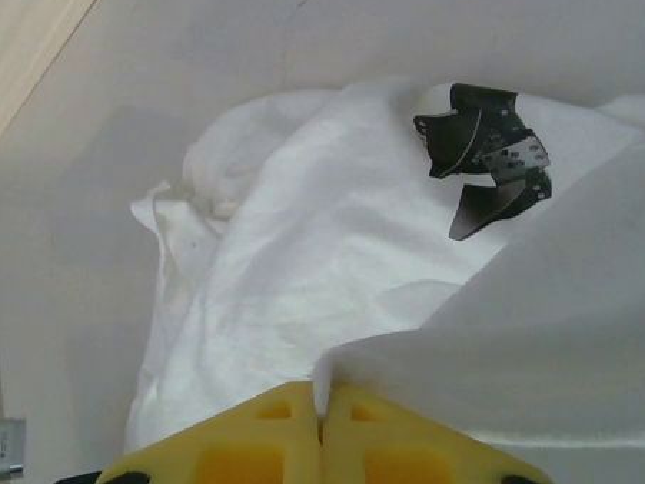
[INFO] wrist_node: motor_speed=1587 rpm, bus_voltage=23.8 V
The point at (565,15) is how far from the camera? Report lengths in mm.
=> 278 mm.
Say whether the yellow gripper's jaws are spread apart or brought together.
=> Brought together
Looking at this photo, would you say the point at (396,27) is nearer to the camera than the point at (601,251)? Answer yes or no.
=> No.
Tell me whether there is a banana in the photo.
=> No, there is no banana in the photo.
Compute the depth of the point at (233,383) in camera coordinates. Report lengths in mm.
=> 368 mm.
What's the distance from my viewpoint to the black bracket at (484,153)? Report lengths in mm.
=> 271 mm.
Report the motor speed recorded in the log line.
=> The recorded motor speed is 1587 rpm.
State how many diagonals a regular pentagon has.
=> A regular pentagon has five diagonals.
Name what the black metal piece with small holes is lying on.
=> The black metal piece is lying on the white cloth.
